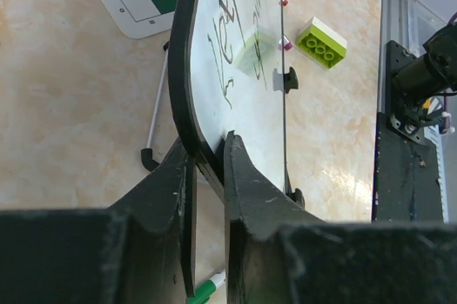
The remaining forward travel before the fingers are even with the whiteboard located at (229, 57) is 4.0cm.
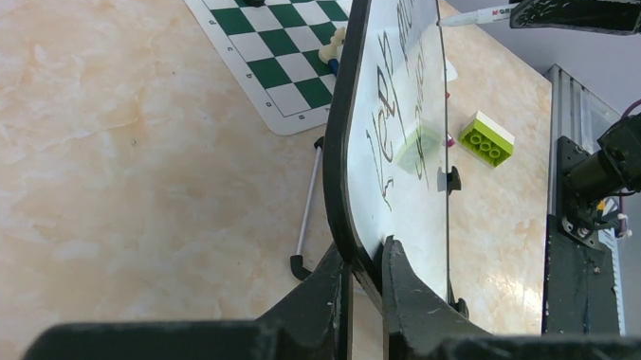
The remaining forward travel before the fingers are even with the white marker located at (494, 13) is 20.8cm.
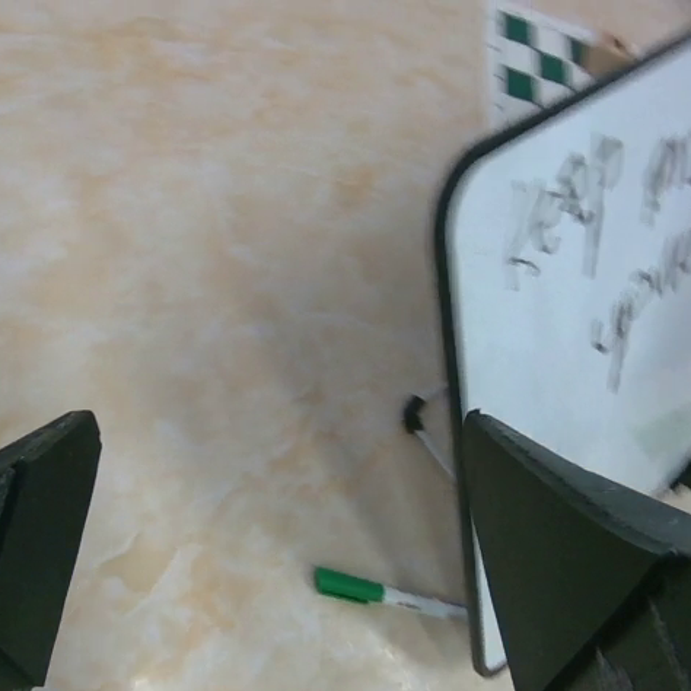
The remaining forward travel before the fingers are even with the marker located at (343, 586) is 4.8cm.
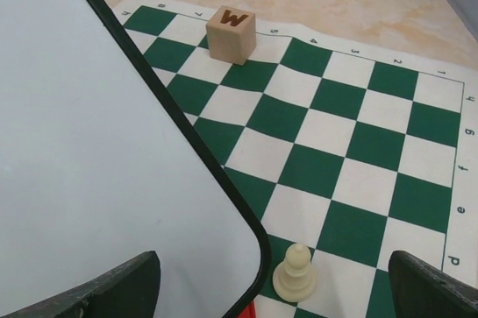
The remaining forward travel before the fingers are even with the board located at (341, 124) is 14.6cm.
